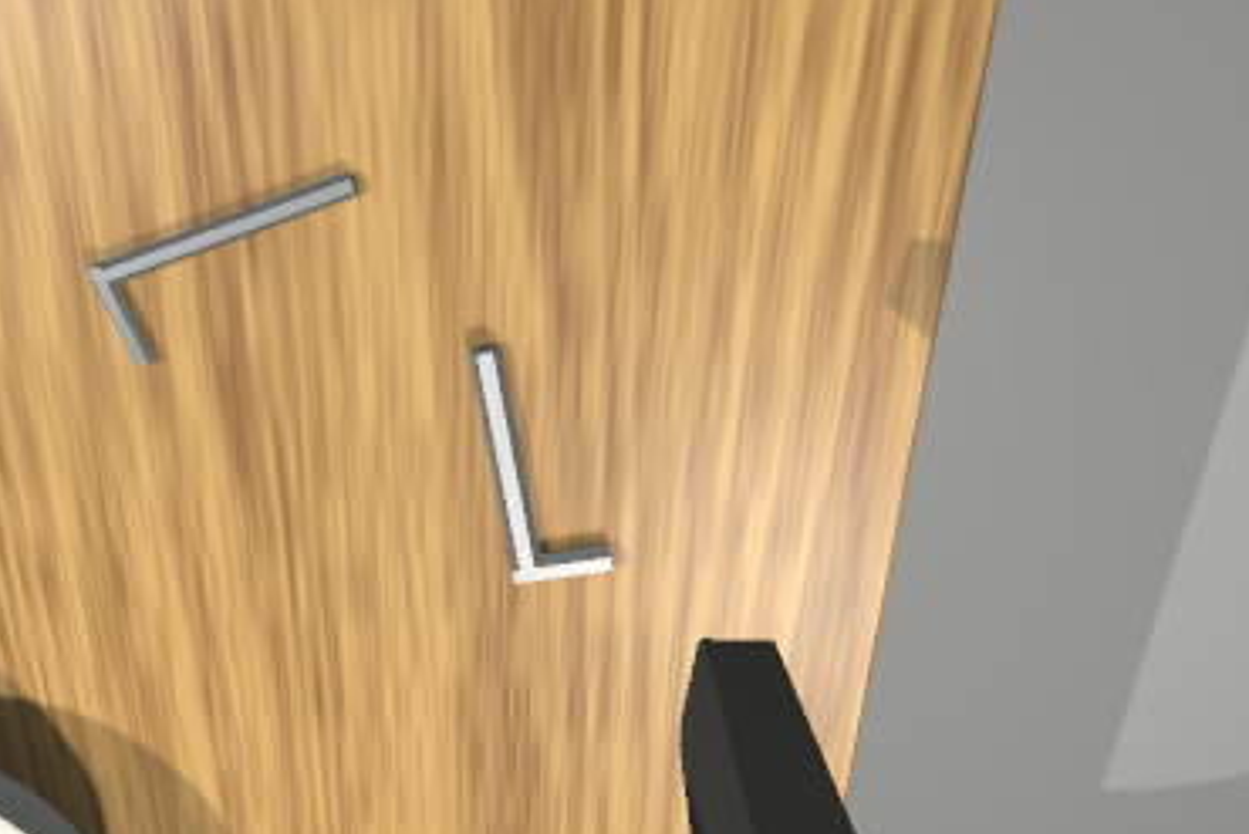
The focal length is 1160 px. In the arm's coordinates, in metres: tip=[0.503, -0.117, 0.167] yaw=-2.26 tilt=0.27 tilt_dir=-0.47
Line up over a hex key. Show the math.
Hex key: pixel (204, 241)
Going straight down, the gripper lands at: (458, 185)
Gap right in the image ≈ -0.064 m
Gap up in the image ≈ -0.014 m
Image right, in the arm's axes = (cos(yaw), sin(yaw)) = (cos(-2.26), sin(-2.26)) = (-0.636, -0.772)
Image up, in the arm's axes = (-sin(yaw), cos(yaw)) = (0.772, -0.636)
Move = gap right * image right + gap up * image up = -0.064 * (-0.636, -0.772) + (-0.014) * (0.772, -0.636) = (0.030, 0.058) m
New position = tip + move = (0.503, -0.117) + (0.030, 0.058) = (0.533, -0.059) m
Length of the move = sqrt(0.030^2 + 0.058^2) = 0.065 m
Lined up before moving (within 0.02 m)? 0.065 >= 0.02, so no
